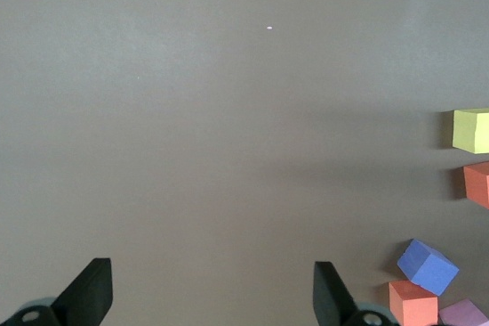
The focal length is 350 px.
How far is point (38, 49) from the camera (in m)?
0.578
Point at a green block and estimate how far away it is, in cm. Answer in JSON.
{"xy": [482, 130], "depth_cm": 52.8}
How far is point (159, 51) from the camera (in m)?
0.574
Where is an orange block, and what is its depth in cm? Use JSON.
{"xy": [412, 304], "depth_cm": 59.2}
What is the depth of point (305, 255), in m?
0.640
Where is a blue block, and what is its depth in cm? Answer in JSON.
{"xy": [422, 264], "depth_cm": 57.6}
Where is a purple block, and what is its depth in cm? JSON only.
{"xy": [464, 315], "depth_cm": 62.3}
